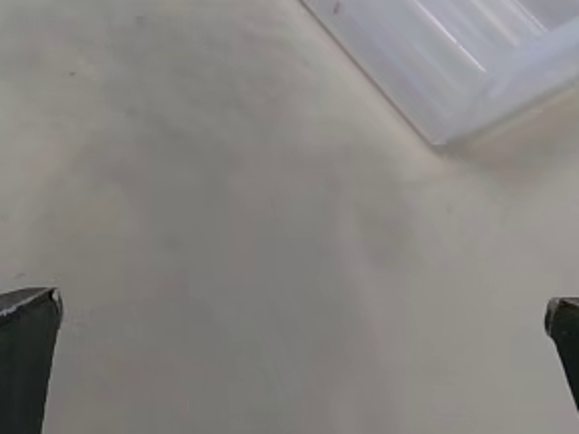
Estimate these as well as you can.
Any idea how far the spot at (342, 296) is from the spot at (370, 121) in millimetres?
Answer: Roughly 72 mm in a straight line.
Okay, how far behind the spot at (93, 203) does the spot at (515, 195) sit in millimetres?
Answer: By about 47 mm.
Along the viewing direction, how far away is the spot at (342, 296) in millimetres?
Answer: 223 mm from the camera.
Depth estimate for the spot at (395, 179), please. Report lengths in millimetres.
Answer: Looks like 258 mm.
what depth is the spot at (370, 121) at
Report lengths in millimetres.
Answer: About 269 mm.
